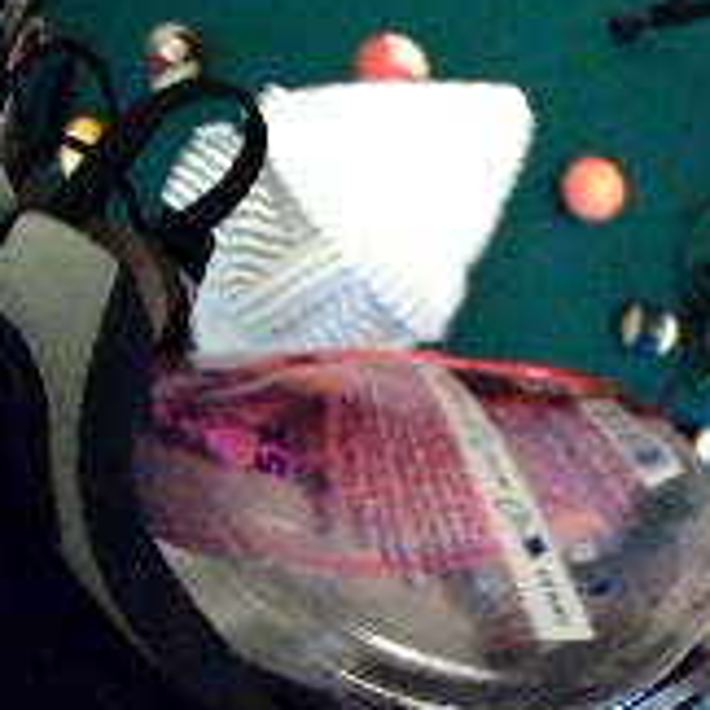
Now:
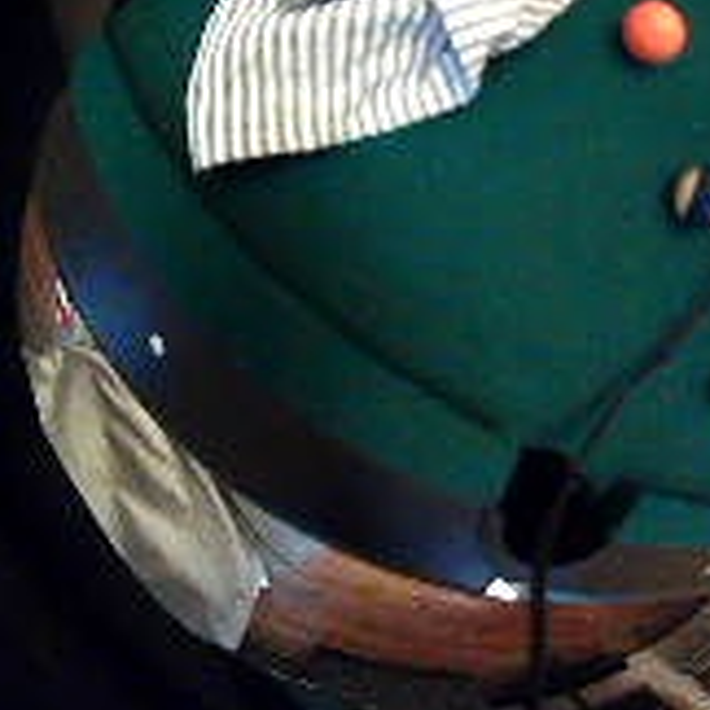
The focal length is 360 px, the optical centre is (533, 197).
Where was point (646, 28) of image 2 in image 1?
[585, 193]
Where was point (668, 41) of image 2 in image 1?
[607, 200]
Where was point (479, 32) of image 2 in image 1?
[430, 305]
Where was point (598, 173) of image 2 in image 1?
[552, 336]
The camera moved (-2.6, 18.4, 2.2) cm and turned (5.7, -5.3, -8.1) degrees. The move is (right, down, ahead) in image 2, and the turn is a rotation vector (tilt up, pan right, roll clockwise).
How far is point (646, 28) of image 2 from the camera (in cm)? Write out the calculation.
Same point in image 1: (585, 193)
Lens distortion: too large to triangulate
Estimated depth ≈ 26.9 cm
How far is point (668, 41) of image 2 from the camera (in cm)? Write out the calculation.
Same point in image 1: (607, 200)
Lens distortion: too large to triangulate
Estimated depth ≈ 27.2 cm
